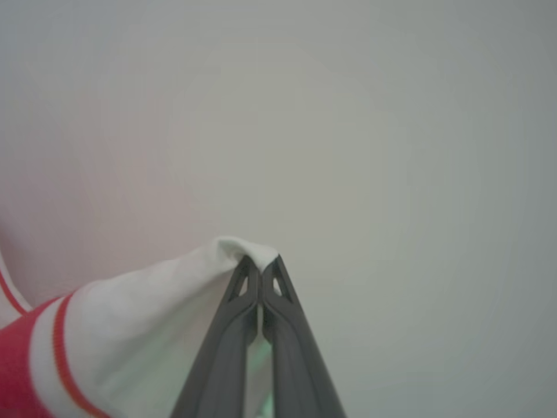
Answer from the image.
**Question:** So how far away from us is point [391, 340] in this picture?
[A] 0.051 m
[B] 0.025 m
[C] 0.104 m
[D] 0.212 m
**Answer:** D

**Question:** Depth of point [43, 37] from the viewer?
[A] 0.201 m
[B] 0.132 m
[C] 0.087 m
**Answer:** A

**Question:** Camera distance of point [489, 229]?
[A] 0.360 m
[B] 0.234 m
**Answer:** B

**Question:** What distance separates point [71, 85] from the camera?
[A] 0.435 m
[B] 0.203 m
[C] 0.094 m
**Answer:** B

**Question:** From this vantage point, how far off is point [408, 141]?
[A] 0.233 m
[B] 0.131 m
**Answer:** A

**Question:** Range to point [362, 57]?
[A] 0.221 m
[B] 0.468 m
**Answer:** A

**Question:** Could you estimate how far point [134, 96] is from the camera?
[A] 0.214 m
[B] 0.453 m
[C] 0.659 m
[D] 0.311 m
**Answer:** A

